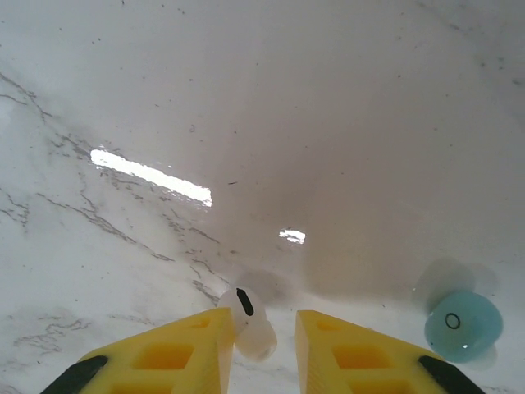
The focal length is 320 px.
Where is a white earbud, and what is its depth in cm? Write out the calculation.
Position in the image: (246, 324)
Edges: (231, 285), (264, 359)
Span in the image = sqrt((264 - 231)^2 + (359 - 285)^2) = 81 px
Real span ≈ 2.4 cm
Depth = focal length * real span / span in the image = 320 * 2.4 / 81 = 9.5 cm
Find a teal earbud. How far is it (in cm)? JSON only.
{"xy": [463, 326], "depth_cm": 8.6}
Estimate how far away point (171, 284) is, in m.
0.109
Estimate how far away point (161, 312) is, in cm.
11.6
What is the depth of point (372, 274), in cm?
9.6
